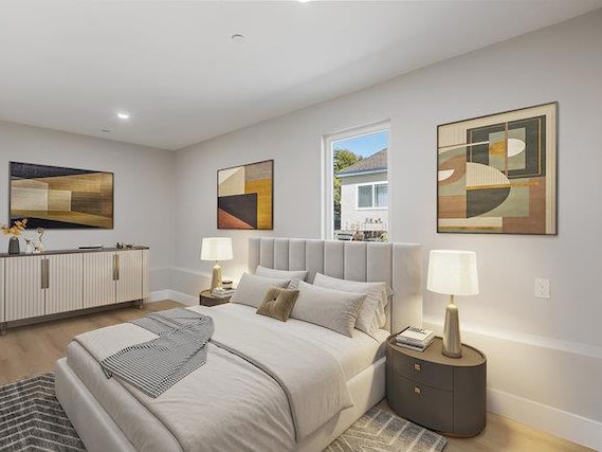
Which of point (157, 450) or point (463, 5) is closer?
point (157, 450)

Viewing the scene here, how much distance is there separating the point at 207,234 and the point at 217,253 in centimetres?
114

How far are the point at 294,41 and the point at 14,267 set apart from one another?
4198 millimetres

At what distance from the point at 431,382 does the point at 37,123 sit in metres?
5.37

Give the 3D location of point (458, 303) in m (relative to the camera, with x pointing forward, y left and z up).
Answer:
(2.59, -1.25, -0.61)

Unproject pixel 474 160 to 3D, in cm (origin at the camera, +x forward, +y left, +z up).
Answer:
(250, -133, 50)

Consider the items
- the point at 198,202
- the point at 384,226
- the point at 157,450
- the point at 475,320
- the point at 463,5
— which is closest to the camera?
the point at 157,450

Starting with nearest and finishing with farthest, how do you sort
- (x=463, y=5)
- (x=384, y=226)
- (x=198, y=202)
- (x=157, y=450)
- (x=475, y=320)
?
1. (x=157, y=450)
2. (x=463, y=5)
3. (x=475, y=320)
4. (x=384, y=226)
5. (x=198, y=202)

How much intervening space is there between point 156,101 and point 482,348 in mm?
3875

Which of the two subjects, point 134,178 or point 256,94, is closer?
point 256,94

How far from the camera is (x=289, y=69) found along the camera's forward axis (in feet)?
9.23

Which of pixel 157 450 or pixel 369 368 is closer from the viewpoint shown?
pixel 157 450

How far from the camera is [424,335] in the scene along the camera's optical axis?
94.9 inches

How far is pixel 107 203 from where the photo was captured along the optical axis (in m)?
5.05

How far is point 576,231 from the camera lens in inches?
82.9

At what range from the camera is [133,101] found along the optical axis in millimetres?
3516

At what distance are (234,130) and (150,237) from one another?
8.07 ft

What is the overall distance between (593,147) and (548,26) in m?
0.88

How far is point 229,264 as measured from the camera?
15.4ft

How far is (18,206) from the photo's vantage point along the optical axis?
167 inches

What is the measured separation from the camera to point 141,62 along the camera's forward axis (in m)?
2.70

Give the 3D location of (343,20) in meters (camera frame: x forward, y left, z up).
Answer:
(2.17, -0.28, 1.37)

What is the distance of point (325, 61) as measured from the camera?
2.68 meters
